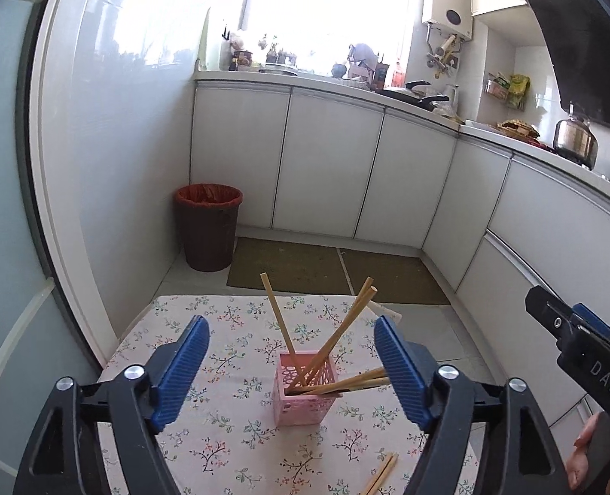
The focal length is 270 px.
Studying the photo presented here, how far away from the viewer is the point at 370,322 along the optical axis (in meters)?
0.543

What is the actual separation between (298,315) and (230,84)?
929 mm

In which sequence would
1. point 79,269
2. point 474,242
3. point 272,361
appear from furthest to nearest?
point 474,242
point 272,361
point 79,269

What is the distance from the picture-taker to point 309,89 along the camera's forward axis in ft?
3.070

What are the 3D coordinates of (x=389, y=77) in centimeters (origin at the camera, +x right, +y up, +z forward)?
(55.0, 108.8, 138.0)

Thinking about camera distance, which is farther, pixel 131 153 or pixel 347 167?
pixel 347 167

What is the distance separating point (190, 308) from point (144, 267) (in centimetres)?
38.6

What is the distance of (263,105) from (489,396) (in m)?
1.115

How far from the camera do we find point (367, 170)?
1.127 meters

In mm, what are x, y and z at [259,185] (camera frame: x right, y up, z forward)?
(-198, 273, 1137)

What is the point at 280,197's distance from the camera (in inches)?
46.17

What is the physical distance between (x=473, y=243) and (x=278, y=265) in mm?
846

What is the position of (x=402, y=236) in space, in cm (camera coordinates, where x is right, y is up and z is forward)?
(51.2, 5.6, 132.3)

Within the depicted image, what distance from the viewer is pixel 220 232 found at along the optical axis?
95.0 centimetres

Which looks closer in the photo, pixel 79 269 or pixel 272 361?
pixel 79 269

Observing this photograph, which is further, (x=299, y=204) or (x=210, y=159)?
(x=299, y=204)

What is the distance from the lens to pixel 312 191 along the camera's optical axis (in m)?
1.169

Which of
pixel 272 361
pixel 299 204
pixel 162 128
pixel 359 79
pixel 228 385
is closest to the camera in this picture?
pixel 228 385

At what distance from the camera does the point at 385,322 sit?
10.8cm

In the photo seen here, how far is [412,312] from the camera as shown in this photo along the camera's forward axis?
1014 mm

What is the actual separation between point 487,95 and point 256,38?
144.6 centimetres

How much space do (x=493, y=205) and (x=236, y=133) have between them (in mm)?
1076

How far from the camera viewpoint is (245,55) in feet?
4.109
